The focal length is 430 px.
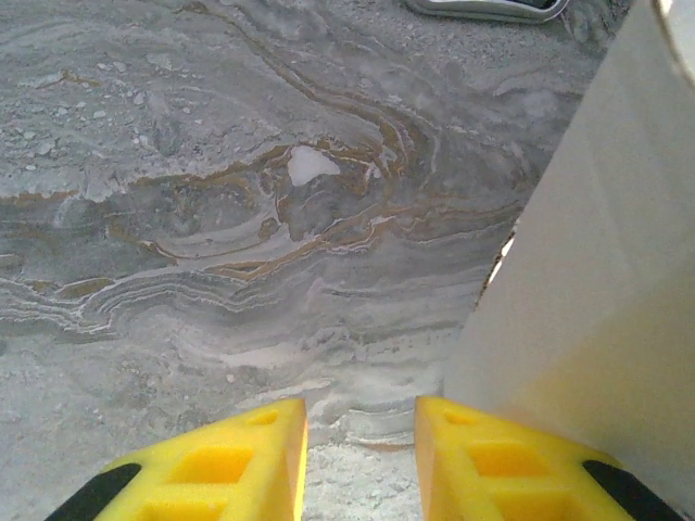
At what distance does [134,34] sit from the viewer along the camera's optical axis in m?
0.18

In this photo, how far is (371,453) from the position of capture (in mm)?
148

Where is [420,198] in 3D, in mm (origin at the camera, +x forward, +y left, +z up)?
(186, -30, 28)

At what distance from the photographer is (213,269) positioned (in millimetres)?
154

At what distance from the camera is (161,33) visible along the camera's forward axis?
0.592 feet

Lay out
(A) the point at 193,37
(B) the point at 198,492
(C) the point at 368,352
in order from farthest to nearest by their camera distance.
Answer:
(A) the point at 193,37, (C) the point at 368,352, (B) the point at 198,492

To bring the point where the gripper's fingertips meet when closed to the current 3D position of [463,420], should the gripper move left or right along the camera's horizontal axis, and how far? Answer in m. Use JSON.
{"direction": "right", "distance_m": 0.019}

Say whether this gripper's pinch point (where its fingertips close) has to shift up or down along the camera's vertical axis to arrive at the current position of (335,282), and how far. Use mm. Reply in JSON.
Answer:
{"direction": "up", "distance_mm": 27}

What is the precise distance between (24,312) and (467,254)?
6.42 inches

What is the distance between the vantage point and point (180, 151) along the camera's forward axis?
0.17 metres

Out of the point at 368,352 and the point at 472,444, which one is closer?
the point at 472,444

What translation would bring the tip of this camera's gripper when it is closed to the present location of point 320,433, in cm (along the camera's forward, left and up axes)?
(5.3, 1.2, -2.4)

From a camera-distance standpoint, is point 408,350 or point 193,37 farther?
point 193,37

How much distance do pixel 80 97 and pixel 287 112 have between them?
0.08 meters

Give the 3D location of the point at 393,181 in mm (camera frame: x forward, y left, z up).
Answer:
(186, -18, 35)

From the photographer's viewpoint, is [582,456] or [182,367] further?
[182,367]

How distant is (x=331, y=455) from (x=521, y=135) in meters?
0.17

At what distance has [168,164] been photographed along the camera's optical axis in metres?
0.16

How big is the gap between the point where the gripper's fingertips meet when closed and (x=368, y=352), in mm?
66

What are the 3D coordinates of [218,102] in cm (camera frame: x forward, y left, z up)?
(17.7, 5.6, 6.6)

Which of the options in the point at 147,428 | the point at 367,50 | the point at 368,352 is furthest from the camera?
the point at 367,50

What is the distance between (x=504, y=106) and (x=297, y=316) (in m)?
0.15

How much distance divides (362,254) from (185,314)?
0.228ft

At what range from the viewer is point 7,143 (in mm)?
150

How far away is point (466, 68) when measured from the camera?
219 millimetres

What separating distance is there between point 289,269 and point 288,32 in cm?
11.6

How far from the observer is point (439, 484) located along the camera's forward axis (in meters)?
0.07
